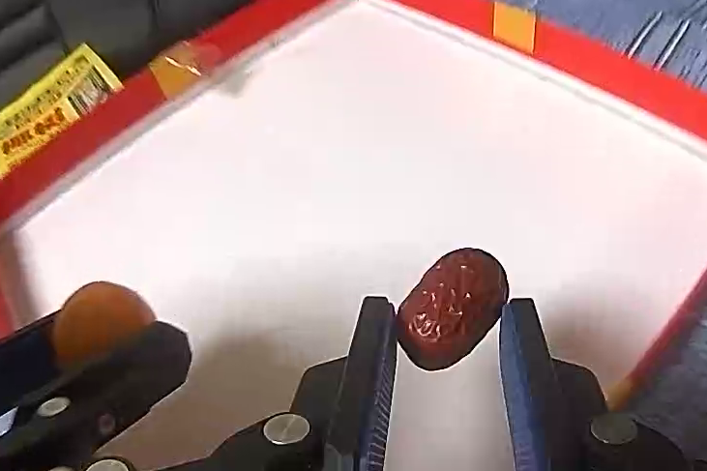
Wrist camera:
**Question:** Distance, the red date at x=455, y=308 to the orange at x=100, y=317, in cm? Leave out the unit.
**Answer:** 9.7

**Question:** I need the width of the red date at x=455, y=308. In cm, please. Leave out the unit.
**Answer:** 1.8

**Question:** Which is nearest the camera out of the red-rimmed tray at x=656, y=103 and the orange at x=100, y=317?
**Answer:** orange

**Question:** Can you estimate how long the red date at x=455, y=308 is, in cm? Leave out the unit.
**Answer:** 2.9

